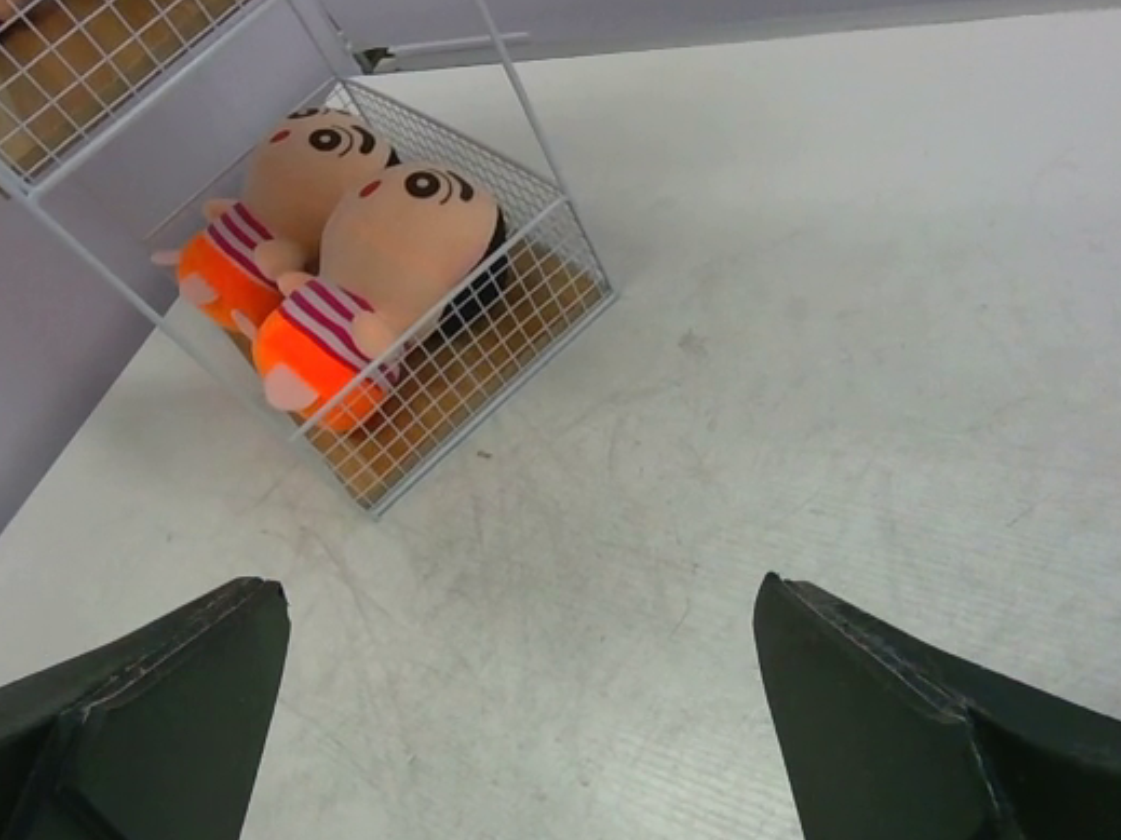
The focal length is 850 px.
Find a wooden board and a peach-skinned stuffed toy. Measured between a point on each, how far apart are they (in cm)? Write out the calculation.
Wooden board: pixel (119, 22), depth ≈ 29.8 cm
Peach-skinned stuffed toy: pixel (262, 234), depth ≈ 56.4 cm
Difference in the image plane ≈ 3.0 cm
Depth difference = 56.4 - 29.8 = 26.6 cm
Straight-line distance = sqrt(difference in the image plane^2 + depth difference^2) = sqrt(3.0^2 + 26.6^2) = 26.8 cm
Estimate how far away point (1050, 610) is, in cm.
31.8
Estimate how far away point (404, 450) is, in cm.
49.7
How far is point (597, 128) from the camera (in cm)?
60.2
